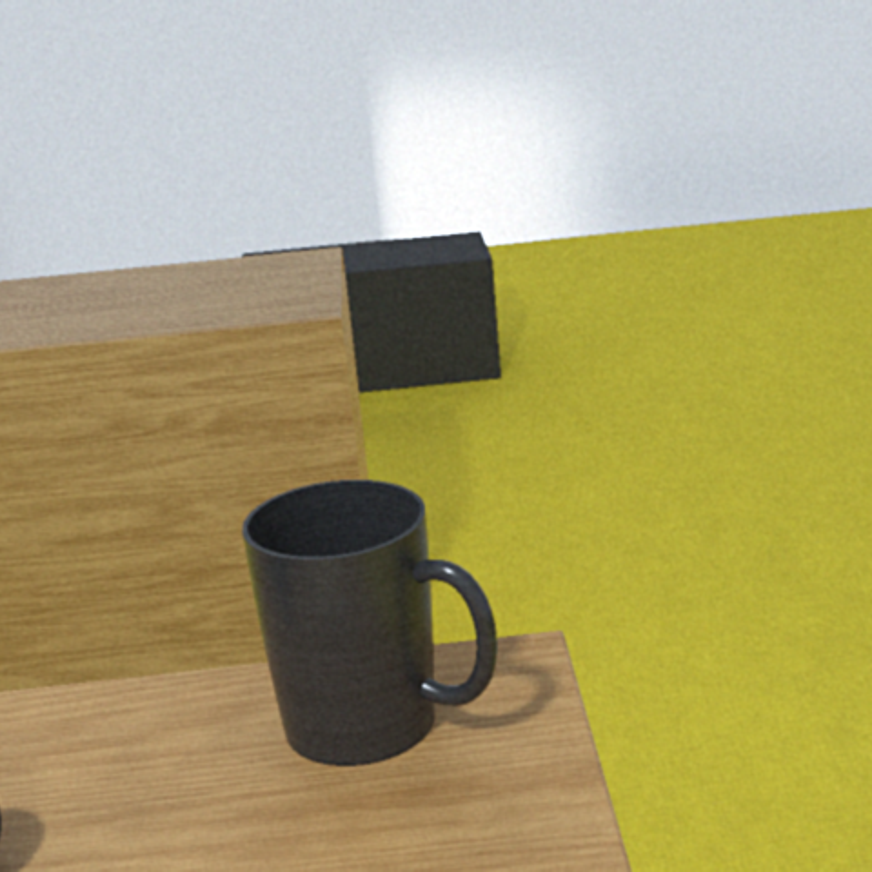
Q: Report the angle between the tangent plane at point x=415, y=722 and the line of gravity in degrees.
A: 5
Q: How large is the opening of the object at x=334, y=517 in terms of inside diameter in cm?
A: 8.1
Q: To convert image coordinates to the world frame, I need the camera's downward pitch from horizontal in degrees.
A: 22
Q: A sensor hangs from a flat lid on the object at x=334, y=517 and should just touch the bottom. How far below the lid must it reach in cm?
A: 11.0
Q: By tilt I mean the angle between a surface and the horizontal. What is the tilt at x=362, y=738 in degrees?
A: 86
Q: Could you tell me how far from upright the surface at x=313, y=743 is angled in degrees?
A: 5
